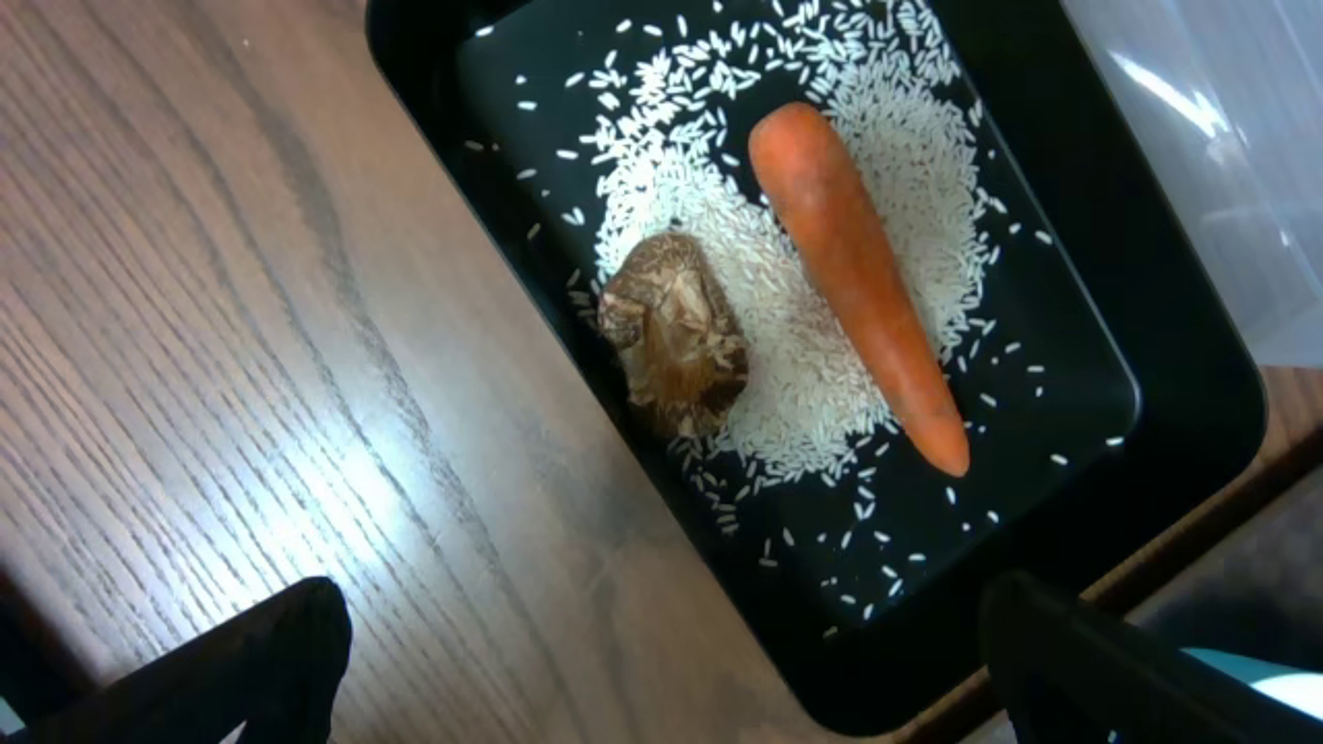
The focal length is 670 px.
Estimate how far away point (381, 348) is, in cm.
22.3
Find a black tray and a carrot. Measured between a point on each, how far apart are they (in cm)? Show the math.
Black tray: pixel (1150, 383), depth: about 25.3 cm
Carrot: pixel (807, 172), depth: about 20.8 cm
Difference across the image: about 15.5 cm
Depth difference = 25.3 - 20.8 = 4.5 cm
Total distance = sqrt(difference across the image^2 + depth difference^2) = sqrt(15.5^2 + 4.5^2) = 16.1 cm
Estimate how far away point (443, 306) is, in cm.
22.4
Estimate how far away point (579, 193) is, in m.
0.225
